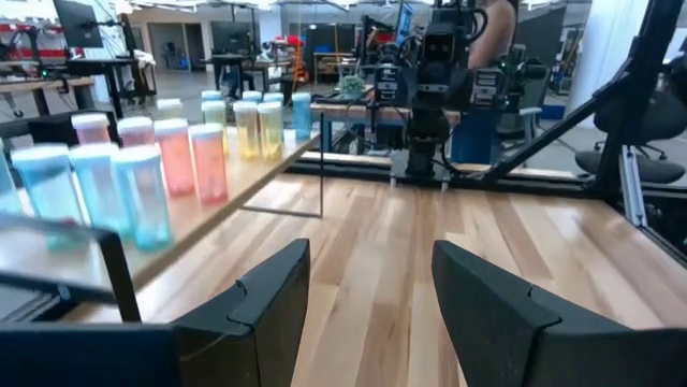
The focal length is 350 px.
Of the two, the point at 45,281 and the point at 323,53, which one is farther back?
The point at 323,53.

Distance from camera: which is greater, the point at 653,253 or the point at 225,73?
The point at 225,73.

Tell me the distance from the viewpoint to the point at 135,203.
0.21 m.

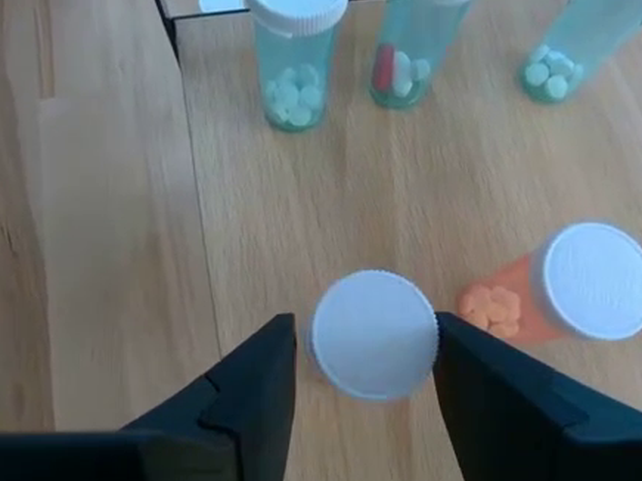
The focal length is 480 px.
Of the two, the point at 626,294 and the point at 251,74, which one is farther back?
The point at 251,74.

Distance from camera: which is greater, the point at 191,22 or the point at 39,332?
The point at 39,332.

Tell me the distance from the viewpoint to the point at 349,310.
0.10 m.

